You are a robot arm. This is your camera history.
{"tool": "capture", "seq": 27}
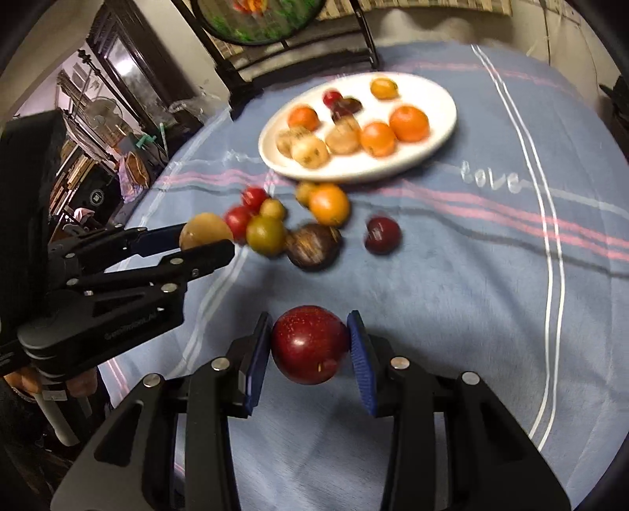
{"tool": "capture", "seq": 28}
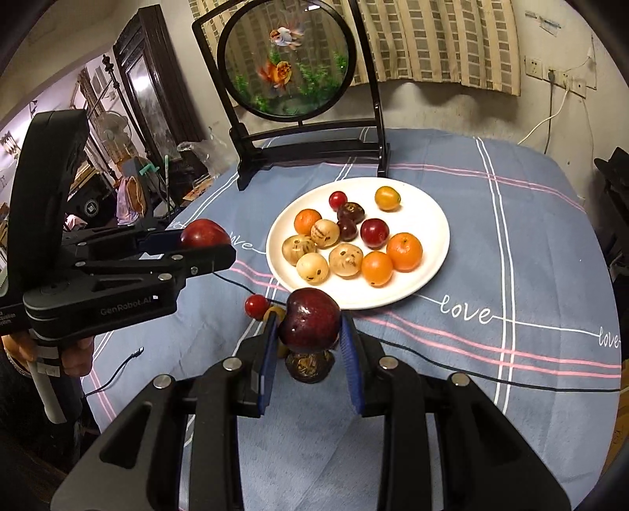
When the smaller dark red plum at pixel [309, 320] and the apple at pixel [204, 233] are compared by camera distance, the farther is the apple.
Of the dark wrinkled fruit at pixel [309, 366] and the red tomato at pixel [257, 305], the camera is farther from the red tomato.
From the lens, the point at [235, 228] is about 444 millimetres away.
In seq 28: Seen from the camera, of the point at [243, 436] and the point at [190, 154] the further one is the point at [190, 154].
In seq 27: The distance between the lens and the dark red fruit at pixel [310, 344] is 99 millimetres.
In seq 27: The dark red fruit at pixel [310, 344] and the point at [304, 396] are 86 millimetres apart.
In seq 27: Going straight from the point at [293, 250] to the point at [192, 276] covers 96 millimetres.
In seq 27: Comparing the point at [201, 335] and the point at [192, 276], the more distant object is the point at [201, 335].
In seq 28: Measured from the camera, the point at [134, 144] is 1572 millimetres away.
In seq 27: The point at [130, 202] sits 1633 millimetres from the camera.
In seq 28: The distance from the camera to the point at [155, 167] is 1516 millimetres.
